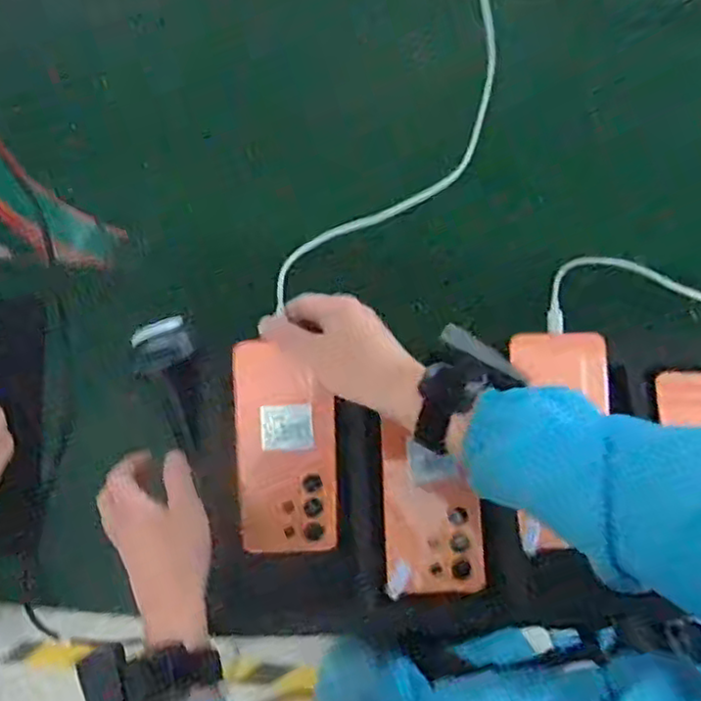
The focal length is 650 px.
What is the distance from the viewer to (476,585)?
1.764ft

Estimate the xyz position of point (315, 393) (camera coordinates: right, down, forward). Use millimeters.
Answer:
(-28, 33, 509)

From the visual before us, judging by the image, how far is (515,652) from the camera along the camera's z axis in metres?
0.482

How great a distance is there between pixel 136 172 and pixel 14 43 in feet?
0.485

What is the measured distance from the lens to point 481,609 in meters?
0.537

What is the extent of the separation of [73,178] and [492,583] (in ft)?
1.688

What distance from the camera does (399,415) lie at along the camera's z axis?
463mm

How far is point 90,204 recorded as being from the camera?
2.002 ft

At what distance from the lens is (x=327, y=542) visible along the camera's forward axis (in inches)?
20.85

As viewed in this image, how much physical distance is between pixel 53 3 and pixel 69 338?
0.310m

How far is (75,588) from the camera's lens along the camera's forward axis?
622 millimetres

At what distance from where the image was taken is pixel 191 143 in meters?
0.591

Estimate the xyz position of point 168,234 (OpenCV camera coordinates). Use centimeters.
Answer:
(-18.2, -11.6, 63.3)

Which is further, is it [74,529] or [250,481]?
[74,529]

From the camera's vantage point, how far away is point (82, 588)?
2.047 feet

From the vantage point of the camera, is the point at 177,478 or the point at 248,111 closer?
the point at 177,478

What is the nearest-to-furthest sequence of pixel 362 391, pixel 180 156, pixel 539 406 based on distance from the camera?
1. pixel 539 406
2. pixel 362 391
3. pixel 180 156

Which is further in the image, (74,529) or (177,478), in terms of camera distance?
(74,529)

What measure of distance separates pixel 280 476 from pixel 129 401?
21.4cm

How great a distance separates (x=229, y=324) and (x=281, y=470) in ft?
0.649

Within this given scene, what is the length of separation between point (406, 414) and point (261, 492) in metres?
0.141

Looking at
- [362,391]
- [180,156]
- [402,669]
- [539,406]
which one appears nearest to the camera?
[539,406]

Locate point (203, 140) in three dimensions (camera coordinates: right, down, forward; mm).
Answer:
(-138, -195, 589)
